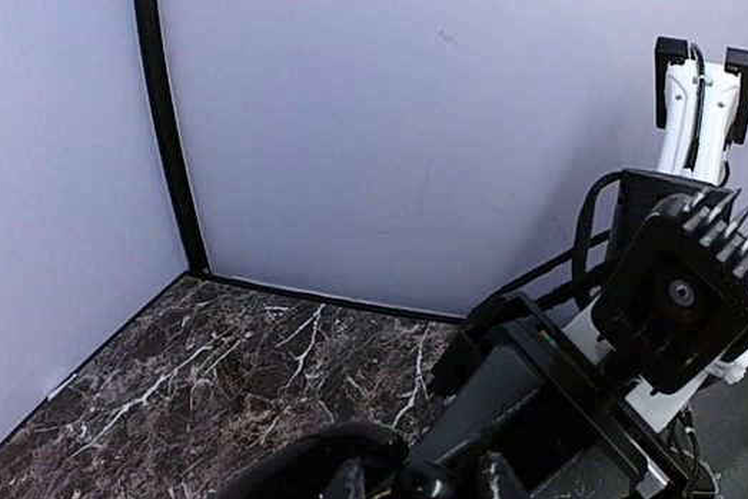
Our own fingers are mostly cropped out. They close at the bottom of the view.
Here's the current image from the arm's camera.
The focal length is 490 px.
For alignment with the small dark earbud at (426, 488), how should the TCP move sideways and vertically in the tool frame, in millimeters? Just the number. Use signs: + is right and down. 1, 3
